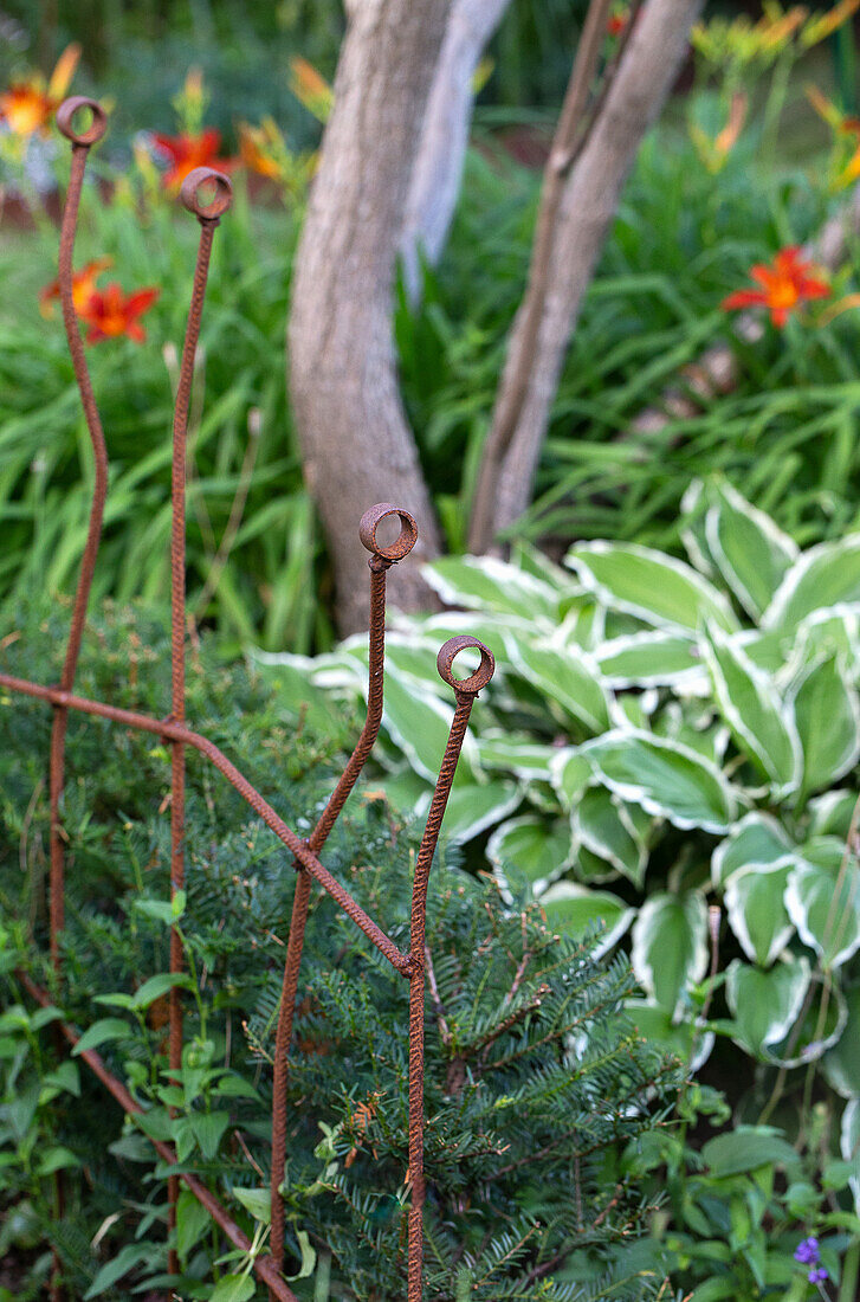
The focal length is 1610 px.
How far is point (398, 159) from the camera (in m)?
1.663
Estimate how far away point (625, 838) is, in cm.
142.1
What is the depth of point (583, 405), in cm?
197.4
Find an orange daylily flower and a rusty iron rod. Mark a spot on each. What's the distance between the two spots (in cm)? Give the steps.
Orange daylily flower: pixel (781, 287), depth ≈ 175.5 cm
Rusty iron rod: pixel (327, 825), depth ≈ 97.5 cm
Offset across the image ≈ 67.0 cm
Depth offset = 175.5 - 97.5 = 78.0 cm
Distance = √(offset across the image² + depth offset²) = √(67.0² + 78.0²) = 102.8 cm
